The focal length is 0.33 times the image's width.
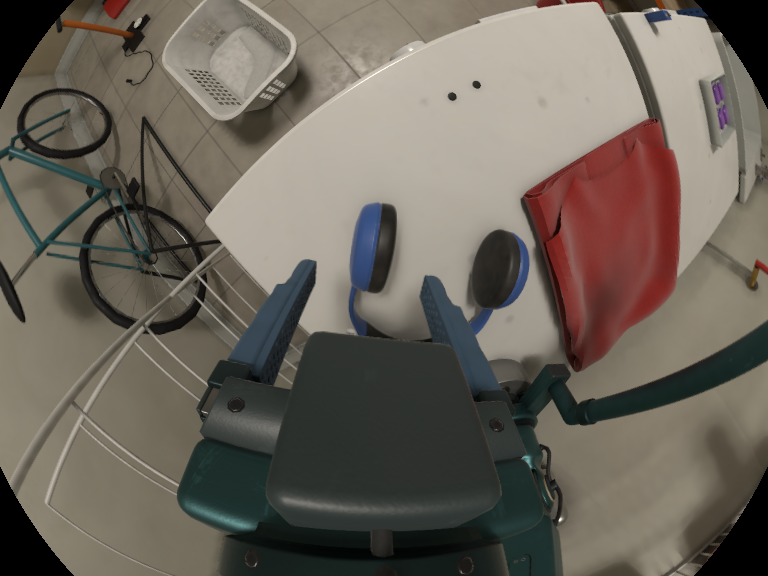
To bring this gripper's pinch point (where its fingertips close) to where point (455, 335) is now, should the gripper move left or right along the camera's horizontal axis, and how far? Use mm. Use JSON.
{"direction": "right", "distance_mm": 42}

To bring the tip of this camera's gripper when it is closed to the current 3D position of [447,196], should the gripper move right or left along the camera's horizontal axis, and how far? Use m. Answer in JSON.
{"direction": "right", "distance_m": 0.073}

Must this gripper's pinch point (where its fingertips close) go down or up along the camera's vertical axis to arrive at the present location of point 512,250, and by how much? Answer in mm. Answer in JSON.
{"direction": "up", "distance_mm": 27}

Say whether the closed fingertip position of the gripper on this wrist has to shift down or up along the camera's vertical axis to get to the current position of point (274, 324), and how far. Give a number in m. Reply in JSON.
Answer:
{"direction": "down", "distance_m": 0.021}

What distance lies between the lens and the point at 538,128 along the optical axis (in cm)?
19.7

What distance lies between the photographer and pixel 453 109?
193mm

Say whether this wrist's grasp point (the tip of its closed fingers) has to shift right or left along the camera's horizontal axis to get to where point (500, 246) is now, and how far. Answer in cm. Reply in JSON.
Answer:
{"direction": "right", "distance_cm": 11.5}

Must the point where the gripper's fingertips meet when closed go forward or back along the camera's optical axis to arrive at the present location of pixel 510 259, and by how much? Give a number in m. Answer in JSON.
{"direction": "forward", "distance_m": 0.033}

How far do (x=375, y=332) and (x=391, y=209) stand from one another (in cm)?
15.6

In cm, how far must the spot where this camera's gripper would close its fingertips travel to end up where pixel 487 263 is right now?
13.0

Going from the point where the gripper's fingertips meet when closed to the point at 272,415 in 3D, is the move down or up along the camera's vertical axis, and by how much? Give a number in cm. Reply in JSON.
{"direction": "down", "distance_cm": 3.6}

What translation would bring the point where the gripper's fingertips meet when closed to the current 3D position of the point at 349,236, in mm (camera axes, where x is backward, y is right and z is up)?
(-87, -26, 46)

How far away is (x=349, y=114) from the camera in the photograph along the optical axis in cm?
19.5

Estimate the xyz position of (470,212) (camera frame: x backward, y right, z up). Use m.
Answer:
(-0.246, 0.089, 0.078)

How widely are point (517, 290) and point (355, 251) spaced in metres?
0.15

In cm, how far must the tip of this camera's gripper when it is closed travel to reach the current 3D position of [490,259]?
12.9

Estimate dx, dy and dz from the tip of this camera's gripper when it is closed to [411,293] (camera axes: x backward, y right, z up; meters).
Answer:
(-0.124, 0.041, -0.012)

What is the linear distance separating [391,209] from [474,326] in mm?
174

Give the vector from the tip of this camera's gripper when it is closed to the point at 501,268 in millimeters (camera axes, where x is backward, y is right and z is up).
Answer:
(-40, 113, 11)

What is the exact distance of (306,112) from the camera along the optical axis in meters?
0.84
